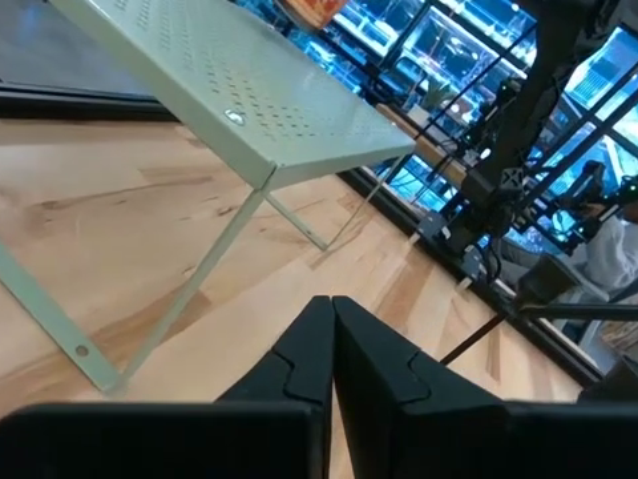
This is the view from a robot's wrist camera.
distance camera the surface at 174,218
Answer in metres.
0.375 metres
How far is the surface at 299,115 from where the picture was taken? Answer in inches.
9.6 inches
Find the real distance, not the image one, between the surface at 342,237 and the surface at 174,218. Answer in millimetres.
242 millimetres
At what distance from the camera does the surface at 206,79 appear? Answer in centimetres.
19.0 centimetres
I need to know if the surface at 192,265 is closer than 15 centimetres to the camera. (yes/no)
No
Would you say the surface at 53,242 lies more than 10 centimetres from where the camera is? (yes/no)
Yes
